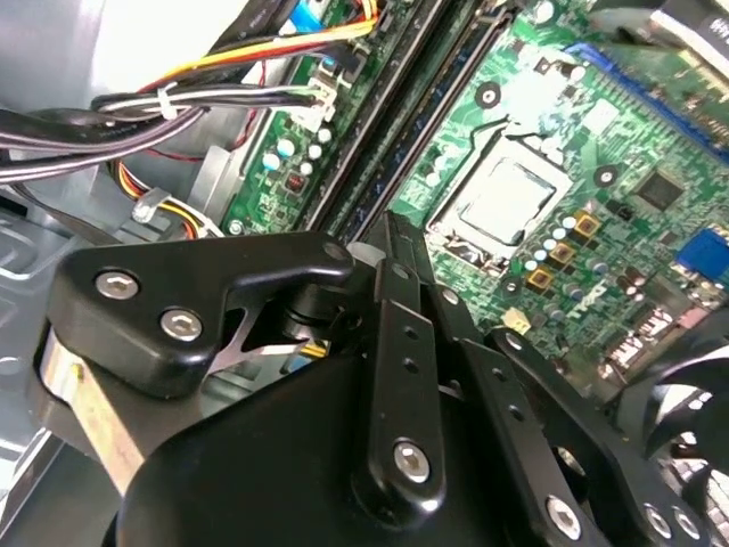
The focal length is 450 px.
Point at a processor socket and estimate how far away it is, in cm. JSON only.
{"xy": [507, 187], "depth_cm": 22.2}
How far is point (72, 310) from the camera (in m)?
0.07
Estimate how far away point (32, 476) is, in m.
0.17
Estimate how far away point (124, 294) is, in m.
0.07
